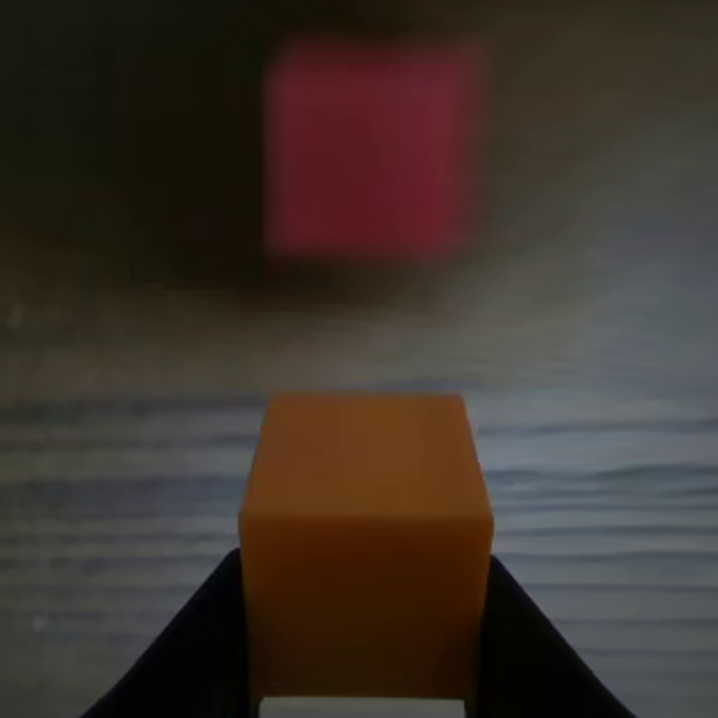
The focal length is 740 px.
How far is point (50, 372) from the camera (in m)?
0.17
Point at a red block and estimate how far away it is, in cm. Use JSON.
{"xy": [372, 103], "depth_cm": 12.6}
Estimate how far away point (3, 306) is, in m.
0.16
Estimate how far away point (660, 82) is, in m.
0.15
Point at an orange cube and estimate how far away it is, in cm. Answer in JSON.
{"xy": [365, 526], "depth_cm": 8.0}
